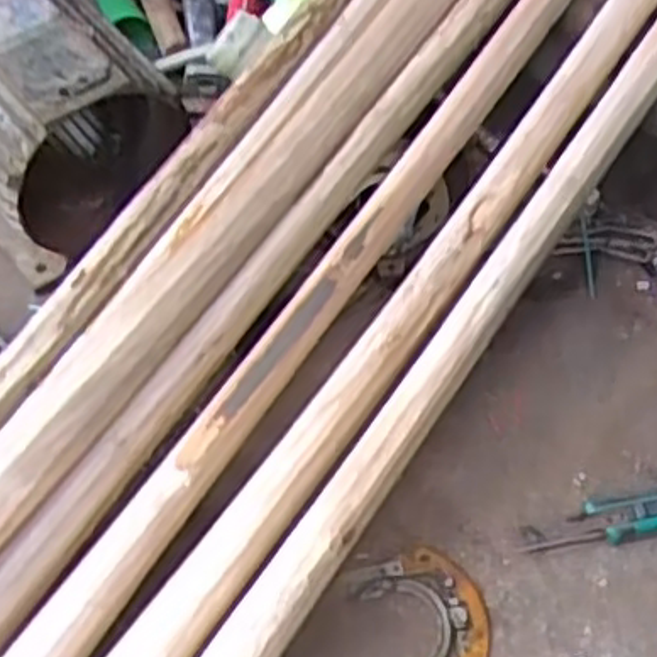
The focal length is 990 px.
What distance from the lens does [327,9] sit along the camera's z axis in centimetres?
82.9

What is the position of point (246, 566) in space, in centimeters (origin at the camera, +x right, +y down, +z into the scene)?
(-5.2, 15.2, 62.5)

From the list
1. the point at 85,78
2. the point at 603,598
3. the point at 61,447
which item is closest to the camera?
the point at 61,447

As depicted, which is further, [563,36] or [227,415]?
[563,36]

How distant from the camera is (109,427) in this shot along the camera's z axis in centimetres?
64.0

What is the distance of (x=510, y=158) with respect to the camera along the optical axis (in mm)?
729

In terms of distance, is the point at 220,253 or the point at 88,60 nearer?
the point at 220,253

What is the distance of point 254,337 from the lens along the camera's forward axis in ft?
2.324

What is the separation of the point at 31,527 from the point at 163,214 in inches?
10.17

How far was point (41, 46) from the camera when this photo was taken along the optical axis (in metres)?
0.770

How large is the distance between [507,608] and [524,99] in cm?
39.7

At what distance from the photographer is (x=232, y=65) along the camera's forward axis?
3.041ft

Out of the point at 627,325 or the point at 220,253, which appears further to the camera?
the point at 627,325

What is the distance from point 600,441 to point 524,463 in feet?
0.211

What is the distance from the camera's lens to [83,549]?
25.16 inches

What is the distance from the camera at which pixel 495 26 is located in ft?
2.514

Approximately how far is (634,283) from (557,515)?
0.228 m

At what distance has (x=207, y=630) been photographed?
0.594 metres

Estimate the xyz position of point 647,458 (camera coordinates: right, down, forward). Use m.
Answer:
(0.243, 0.099, 0.742)

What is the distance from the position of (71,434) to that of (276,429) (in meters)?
0.160

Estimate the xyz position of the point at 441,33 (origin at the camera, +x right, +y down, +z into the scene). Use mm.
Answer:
(86, -225, 757)

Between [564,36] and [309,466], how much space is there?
1.344 ft

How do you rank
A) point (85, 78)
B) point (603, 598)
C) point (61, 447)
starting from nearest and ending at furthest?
1. point (61, 447)
2. point (603, 598)
3. point (85, 78)
